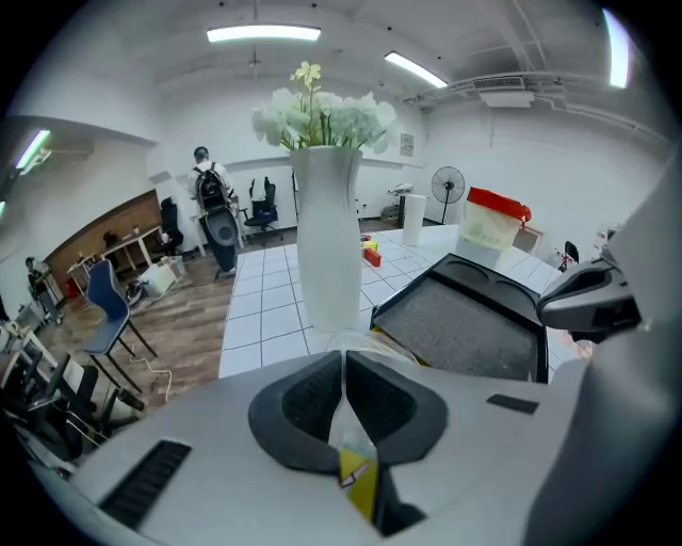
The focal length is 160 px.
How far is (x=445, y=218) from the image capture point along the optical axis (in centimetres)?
353.7

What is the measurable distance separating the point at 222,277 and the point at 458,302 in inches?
92.68

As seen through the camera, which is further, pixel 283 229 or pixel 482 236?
pixel 283 229

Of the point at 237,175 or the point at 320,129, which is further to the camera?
the point at 237,175

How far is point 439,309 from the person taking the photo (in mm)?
194

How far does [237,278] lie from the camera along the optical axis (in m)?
0.374

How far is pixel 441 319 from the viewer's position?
179 mm

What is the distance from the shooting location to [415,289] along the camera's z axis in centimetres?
23.1

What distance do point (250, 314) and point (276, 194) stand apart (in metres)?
3.167

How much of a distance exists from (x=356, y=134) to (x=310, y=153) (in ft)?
0.144

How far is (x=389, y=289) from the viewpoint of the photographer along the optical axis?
33.8cm

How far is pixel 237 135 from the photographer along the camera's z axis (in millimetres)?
1967

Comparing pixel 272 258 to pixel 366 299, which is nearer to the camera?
pixel 366 299

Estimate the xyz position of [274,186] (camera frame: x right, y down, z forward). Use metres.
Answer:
(-1.256, -1.606, 2.656)

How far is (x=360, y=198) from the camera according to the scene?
3461 millimetres

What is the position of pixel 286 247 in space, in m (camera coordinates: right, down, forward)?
(-0.194, -0.085, 0.538)

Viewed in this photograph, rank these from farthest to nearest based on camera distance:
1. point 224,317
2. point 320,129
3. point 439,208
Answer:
point 439,208 > point 224,317 > point 320,129

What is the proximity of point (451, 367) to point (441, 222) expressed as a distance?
4.274 meters

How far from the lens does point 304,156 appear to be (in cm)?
13.0

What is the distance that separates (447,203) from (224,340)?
13.722 feet

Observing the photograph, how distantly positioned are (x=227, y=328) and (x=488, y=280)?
18.22 inches

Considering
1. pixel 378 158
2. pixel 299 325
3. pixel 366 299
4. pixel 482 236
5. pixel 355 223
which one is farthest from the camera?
pixel 378 158

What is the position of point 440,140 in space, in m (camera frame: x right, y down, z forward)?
(2.441, -3.281, 2.946)
